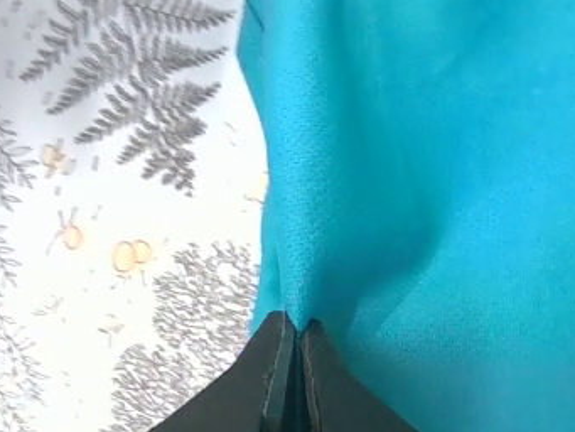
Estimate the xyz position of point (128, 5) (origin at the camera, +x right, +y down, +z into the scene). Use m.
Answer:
(-0.059, -0.078, 0.249)

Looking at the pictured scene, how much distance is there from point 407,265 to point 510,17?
78mm

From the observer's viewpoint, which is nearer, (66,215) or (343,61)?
(343,61)

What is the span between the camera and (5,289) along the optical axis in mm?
261

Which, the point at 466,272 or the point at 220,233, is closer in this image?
the point at 466,272

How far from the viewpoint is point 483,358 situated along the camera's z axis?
170 mm

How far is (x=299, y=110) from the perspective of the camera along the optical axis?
6.28 inches

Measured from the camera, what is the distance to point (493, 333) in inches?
6.74

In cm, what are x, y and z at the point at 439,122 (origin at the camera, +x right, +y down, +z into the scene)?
(4.2, -2.6, 18.3)

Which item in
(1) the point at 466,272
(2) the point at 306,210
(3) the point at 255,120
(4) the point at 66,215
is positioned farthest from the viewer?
(4) the point at 66,215

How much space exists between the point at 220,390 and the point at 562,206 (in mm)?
119

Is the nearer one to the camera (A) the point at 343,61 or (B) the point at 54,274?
(A) the point at 343,61

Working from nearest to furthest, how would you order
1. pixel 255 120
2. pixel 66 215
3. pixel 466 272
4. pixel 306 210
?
pixel 306 210 → pixel 466 272 → pixel 255 120 → pixel 66 215

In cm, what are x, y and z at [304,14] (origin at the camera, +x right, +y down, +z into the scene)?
(0.4, -5.0, 16.6)

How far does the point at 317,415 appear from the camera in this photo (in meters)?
0.088

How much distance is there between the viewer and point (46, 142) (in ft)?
0.847

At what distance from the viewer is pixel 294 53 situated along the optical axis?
0.536 feet

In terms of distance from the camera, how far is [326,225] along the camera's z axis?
0.154 meters

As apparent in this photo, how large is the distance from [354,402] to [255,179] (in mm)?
142

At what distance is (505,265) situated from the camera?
0.572 ft

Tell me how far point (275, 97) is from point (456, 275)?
0.067 m

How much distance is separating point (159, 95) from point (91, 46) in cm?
3.6

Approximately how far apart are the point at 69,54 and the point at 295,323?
0.167 m
